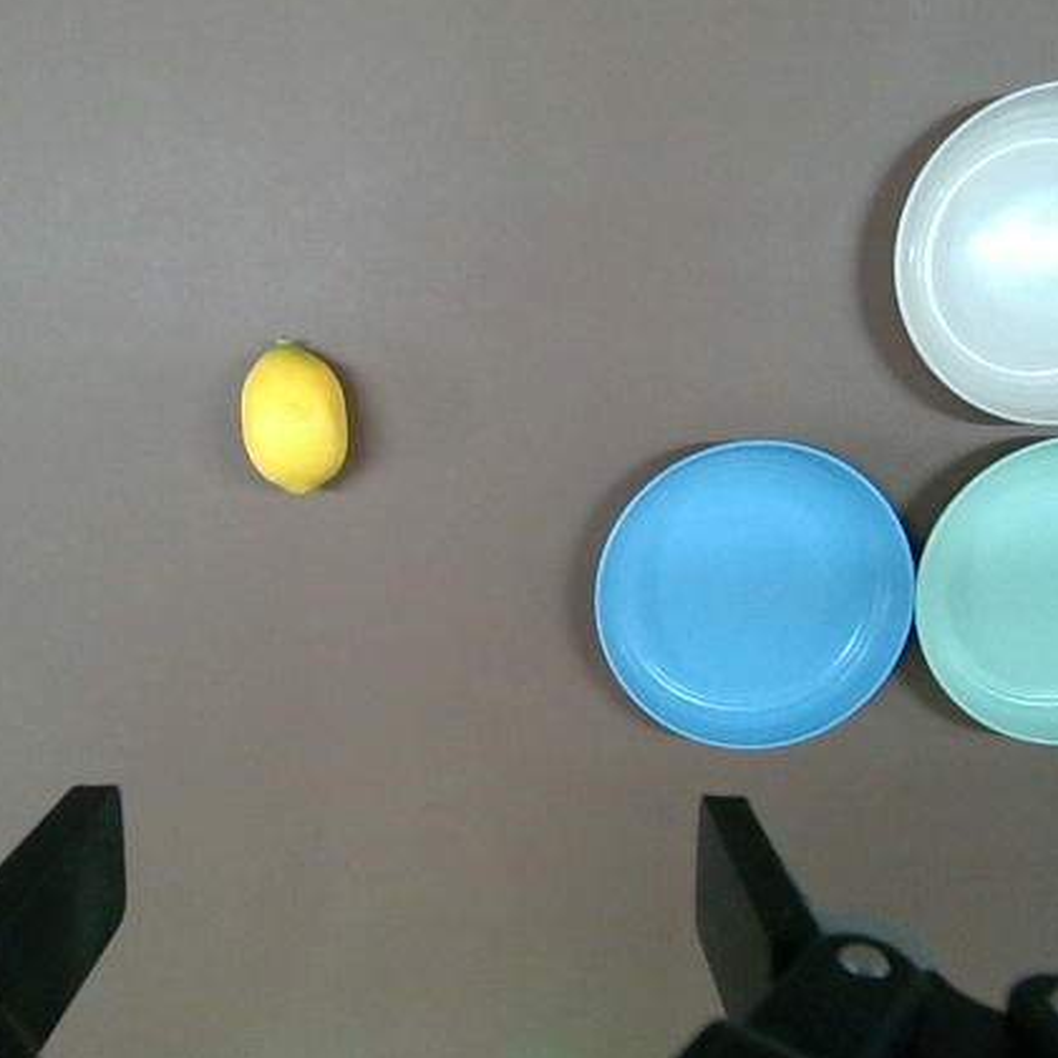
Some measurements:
Find a blue plate and give the pixel.
(756, 593)
